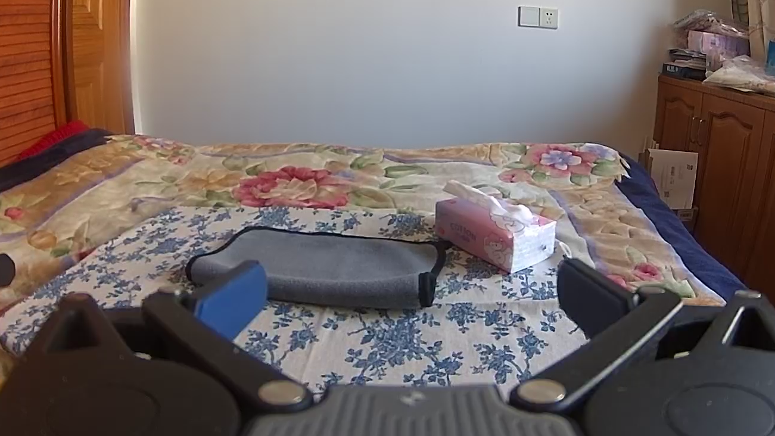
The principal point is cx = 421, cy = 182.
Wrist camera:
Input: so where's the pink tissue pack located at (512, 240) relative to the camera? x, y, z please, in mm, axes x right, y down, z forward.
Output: (118, 98, 520)
